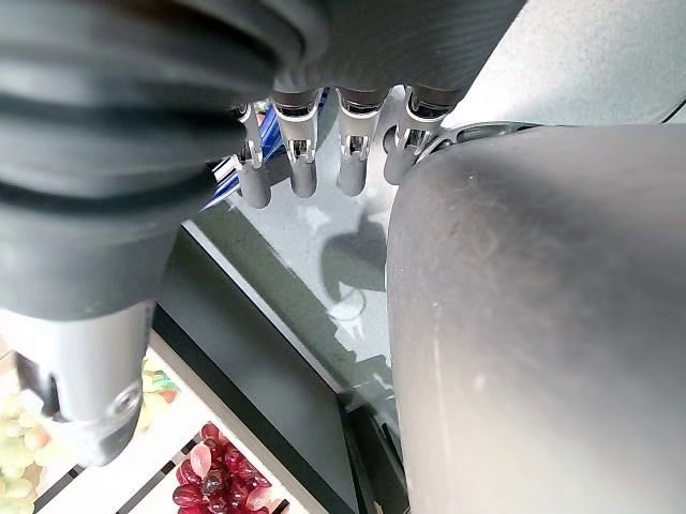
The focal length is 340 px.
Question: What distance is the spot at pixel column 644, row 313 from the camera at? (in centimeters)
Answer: 6.6

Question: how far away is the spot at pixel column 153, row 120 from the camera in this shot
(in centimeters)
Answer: 4.3

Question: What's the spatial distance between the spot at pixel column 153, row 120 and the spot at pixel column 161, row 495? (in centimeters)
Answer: 50.3

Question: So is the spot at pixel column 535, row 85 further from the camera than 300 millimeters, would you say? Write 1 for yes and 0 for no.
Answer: 1

